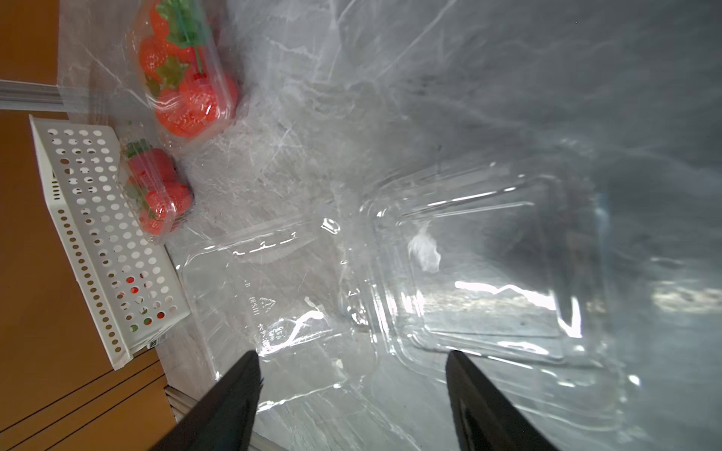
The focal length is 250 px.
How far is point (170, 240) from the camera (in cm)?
37.3
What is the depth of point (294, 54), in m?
0.162
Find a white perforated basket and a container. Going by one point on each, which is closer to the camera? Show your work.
White perforated basket: pixel (126, 277), depth ≈ 34.6 cm
Container: pixel (191, 91), depth ≈ 17.4 cm
Compare the depths: 17.4 < 34.6
Answer: container
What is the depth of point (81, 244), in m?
0.331
